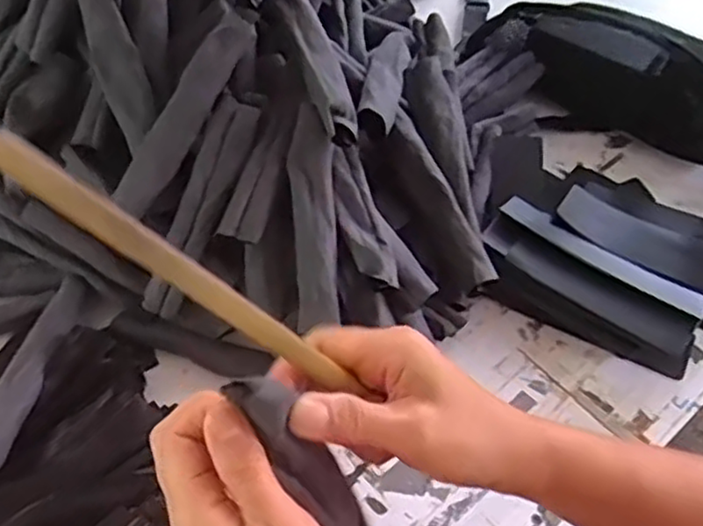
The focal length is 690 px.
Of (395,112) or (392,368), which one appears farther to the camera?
(395,112)

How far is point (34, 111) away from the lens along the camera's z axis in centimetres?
57.4

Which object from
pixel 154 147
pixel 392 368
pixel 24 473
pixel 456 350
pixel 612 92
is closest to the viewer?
pixel 392 368

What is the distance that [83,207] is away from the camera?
0.832ft

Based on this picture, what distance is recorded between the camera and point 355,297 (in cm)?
56.2

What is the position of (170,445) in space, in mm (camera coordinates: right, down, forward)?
(-83, 84, 310)

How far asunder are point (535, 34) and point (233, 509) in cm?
62.3

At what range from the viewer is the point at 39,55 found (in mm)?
556

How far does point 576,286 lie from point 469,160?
0.487 feet

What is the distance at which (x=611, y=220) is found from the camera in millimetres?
639

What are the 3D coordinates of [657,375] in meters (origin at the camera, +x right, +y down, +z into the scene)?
(0.254, 0.094, 0.591)

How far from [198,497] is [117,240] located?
4.64 inches

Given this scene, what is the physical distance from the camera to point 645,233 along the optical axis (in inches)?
24.97

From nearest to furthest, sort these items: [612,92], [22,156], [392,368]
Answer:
[22,156], [392,368], [612,92]

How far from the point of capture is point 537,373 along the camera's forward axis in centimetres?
59.1

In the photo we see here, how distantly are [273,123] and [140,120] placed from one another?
0.110m

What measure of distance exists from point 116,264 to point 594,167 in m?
0.483

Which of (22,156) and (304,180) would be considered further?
(304,180)

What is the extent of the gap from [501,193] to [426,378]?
13.89 inches

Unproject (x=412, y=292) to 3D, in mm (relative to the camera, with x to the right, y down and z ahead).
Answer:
(48, 24, 556)

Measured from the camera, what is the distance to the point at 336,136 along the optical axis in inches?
20.77

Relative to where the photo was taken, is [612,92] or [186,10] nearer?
[186,10]

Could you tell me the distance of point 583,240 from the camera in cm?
62.3
